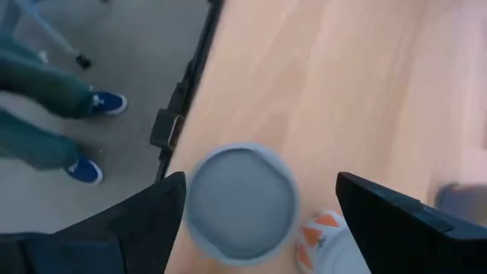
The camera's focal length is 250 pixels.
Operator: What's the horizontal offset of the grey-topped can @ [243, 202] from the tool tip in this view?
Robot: 0.4 inches to the left
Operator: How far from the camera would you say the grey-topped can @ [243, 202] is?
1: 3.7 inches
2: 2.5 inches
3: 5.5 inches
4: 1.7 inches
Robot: 3
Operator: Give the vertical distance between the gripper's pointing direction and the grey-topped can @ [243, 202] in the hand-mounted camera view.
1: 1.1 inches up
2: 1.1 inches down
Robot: 2
